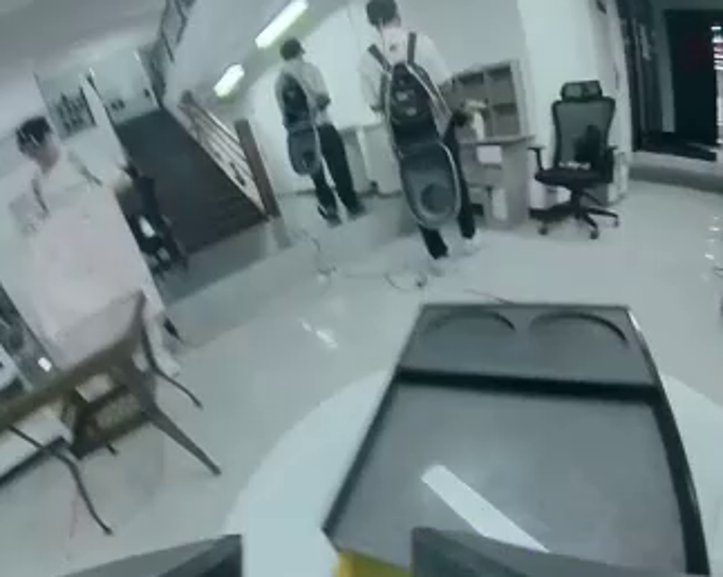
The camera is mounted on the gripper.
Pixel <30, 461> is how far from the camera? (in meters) Approximately 1.407 meters.
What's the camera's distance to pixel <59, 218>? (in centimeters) It's 137.6 centimeters away.
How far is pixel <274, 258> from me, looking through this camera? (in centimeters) The depth is 261.0 centimeters.
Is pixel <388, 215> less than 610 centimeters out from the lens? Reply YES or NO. YES
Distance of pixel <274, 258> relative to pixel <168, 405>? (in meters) Just about 1.372 meters.
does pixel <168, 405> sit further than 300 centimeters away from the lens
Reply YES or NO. NO
